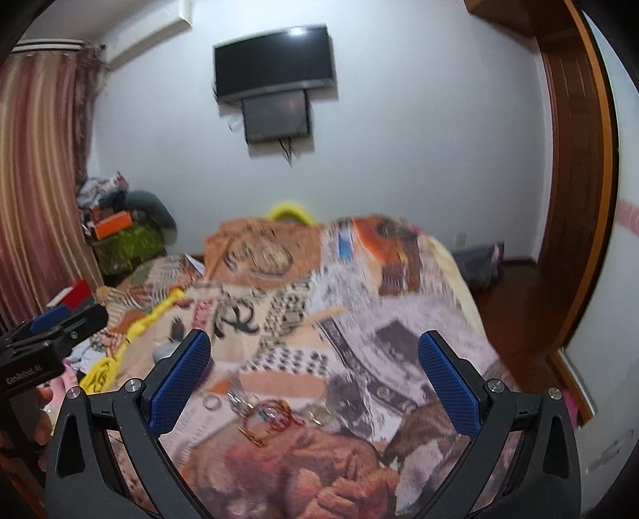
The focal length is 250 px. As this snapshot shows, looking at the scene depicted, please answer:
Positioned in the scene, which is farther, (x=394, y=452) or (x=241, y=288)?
(x=241, y=288)

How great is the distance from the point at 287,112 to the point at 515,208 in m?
1.805

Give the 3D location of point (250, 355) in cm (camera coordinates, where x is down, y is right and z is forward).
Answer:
(15.1, -10.1, 37.8)

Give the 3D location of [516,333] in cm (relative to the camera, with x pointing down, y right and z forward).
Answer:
(40.8, 121.5, 104.0)

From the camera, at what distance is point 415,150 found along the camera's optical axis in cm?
134.7

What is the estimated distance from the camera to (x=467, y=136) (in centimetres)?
124.2

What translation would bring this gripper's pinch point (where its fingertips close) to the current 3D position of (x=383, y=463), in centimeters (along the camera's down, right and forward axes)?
(14.8, 6.6, 3.7)

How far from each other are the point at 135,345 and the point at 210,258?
15.72 inches

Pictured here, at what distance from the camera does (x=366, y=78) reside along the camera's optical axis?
1.165m

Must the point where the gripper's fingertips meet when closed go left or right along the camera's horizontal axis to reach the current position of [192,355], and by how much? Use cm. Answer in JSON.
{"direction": "left", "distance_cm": 5.2}

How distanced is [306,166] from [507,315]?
1.610m

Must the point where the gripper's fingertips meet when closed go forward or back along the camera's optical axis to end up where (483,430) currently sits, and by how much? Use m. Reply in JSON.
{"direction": "back", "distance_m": 0.086}

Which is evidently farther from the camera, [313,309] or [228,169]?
[228,169]

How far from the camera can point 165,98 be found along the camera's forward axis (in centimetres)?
126.8

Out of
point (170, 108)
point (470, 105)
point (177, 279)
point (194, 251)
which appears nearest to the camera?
point (177, 279)

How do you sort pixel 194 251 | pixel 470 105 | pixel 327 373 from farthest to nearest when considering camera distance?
pixel 194 251 → pixel 470 105 → pixel 327 373

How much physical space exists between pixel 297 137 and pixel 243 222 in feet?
2.659

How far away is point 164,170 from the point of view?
1.518m

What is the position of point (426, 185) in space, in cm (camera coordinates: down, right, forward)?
(-52.0, 75.5, 143.8)

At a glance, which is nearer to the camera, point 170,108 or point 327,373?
point 327,373

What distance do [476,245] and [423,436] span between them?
72.20 inches

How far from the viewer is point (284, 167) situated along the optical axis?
1.476 m

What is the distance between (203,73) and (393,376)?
191.1cm

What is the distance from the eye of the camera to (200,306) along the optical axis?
0.493 meters

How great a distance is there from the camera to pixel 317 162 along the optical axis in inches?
56.95

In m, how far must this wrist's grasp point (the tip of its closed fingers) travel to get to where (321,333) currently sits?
0.241

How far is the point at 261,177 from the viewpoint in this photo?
1517 mm
